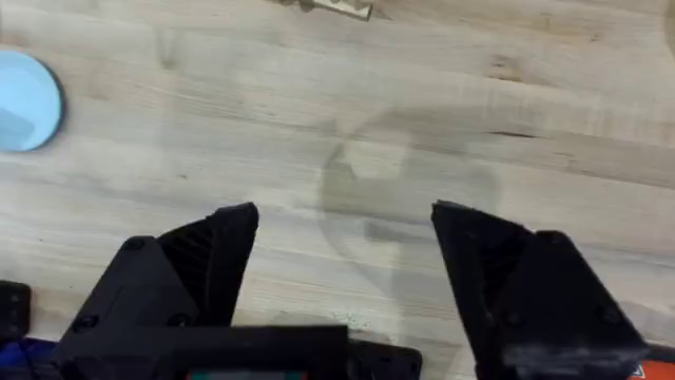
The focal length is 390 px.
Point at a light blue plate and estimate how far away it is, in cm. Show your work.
Position in the image: (22, 100)
Endpoints: (32, 57), (32, 150)
Size in the image = 150 - 57 = 93 px
Actual size: about 10.7 cm
Depth = focal length * actual size / size in the image = 390 * 10.7 / 93 = 44.9 cm
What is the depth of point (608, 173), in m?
0.441
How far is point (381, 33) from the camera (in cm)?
43.1
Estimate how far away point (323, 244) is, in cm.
46.4
